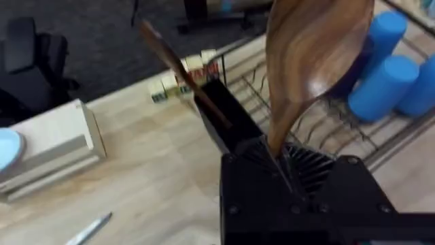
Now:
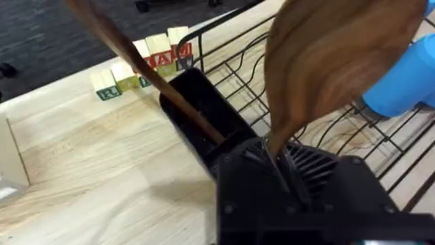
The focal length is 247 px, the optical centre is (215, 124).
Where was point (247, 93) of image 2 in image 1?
[258, 100]
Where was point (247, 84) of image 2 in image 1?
[257, 92]
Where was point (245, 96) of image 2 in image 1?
[256, 102]
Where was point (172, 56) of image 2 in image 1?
[204, 72]
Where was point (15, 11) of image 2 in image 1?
[80, 36]
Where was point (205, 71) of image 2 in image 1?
[227, 82]
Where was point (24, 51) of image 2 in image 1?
[85, 68]
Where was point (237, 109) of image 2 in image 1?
[248, 110]
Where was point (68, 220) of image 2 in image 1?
[130, 181]
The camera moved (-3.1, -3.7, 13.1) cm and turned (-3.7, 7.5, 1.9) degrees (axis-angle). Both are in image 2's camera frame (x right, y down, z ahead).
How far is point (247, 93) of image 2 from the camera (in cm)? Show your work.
Match in image 1: (258, 100)
Lens distortion: small
Corrected for the turn = (258, 100) rotated by (3.7, -7.5, -1.9) degrees = (224, 83)
Disparity in x = 224 − 247 = -23 px
Pixels from centre = 224 − 215 = 9 px
Depth = (focal length × move right − pixels from centre × move ahead) ÷ disparity = (247 × (-3.1) − 9 × 13.1) ÷ (-23) = (-765.7 − 117.9) ÷ (-23) = -883.6 ÷ (-23) = 38.4 cm
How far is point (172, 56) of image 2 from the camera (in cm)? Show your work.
Match in image 1: (204, 72)
Lens distortion: small
Corrected for the turn = (204, 72) rotated by (3.7, -7.5, -1.9) degrees = (169, 55)
Disparity in x = 169 − 172 = -3 px, too small to triangulate
Depth ≈ 35.8 cm
